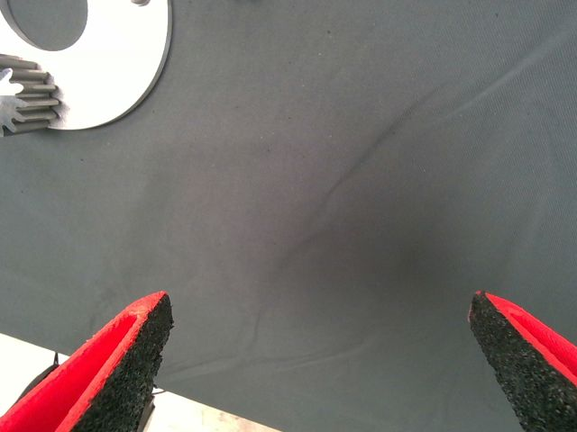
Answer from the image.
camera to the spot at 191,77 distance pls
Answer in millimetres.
About 201mm.
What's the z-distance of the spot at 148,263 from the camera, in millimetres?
246mm.
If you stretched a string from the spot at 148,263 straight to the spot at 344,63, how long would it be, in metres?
~0.184m
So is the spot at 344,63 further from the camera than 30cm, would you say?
no
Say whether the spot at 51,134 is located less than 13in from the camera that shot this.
yes
